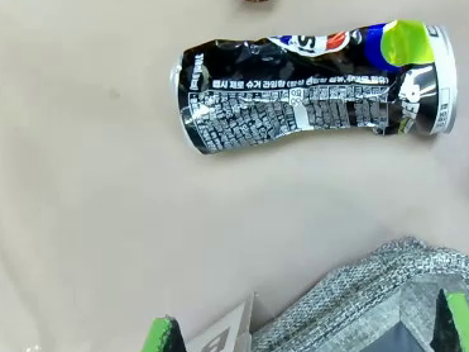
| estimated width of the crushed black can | 46 mm |
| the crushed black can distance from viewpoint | 192 mm |
